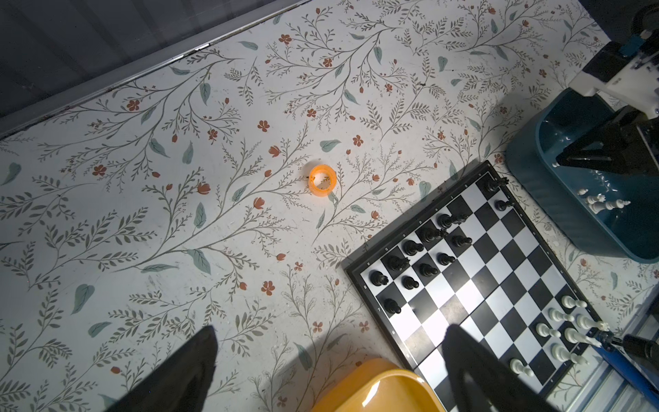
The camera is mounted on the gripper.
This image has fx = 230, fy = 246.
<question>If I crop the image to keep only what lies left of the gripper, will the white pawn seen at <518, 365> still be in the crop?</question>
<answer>No.</answer>
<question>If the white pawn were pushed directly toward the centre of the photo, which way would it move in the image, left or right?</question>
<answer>Left.</answer>
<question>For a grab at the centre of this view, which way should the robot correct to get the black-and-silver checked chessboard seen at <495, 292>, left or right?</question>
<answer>Right.</answer>
